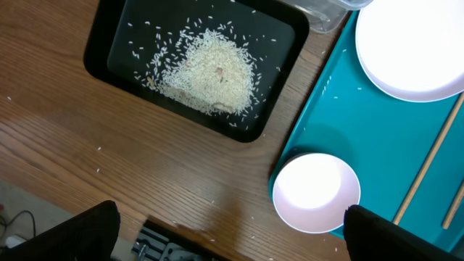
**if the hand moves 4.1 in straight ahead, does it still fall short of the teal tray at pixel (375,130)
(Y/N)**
Y.

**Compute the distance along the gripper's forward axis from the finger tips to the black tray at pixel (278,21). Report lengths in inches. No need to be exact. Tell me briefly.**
Looks like 11 in.

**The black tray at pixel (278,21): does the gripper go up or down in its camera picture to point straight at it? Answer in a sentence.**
The answer is up.

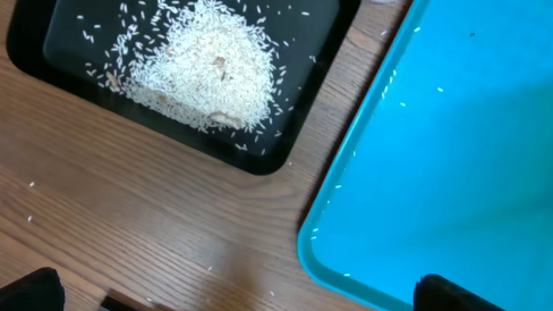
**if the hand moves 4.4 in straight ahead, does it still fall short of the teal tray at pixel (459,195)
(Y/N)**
Y.

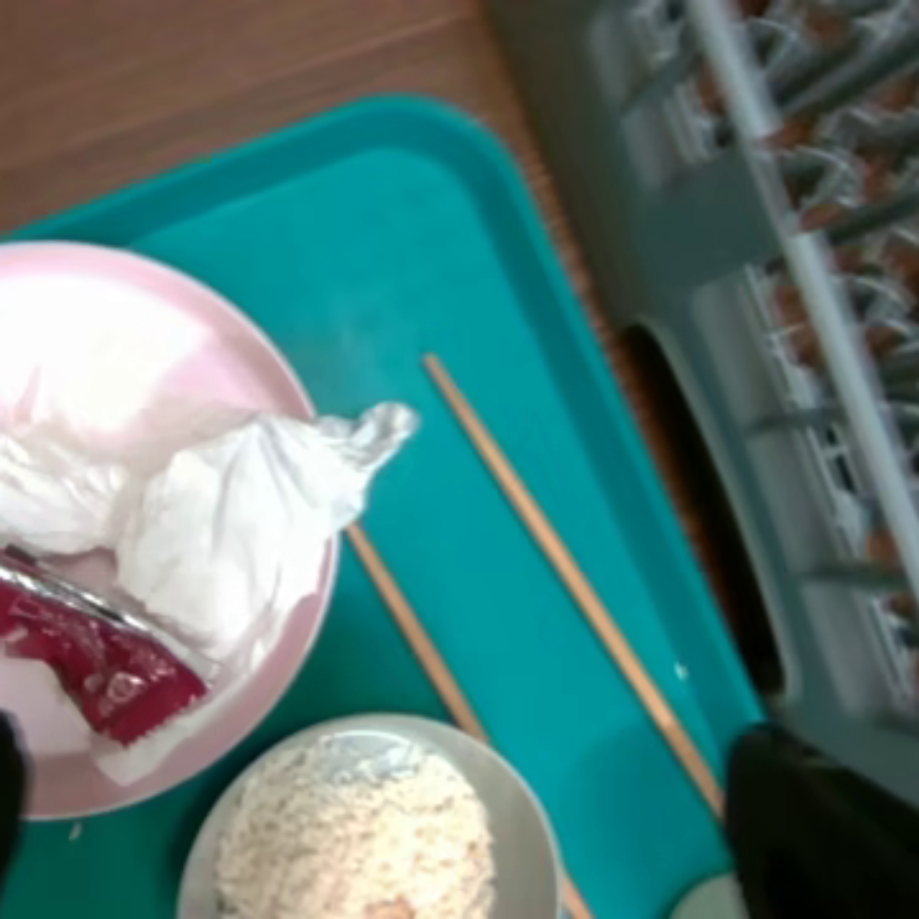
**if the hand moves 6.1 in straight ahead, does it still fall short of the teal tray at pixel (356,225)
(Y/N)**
Y.

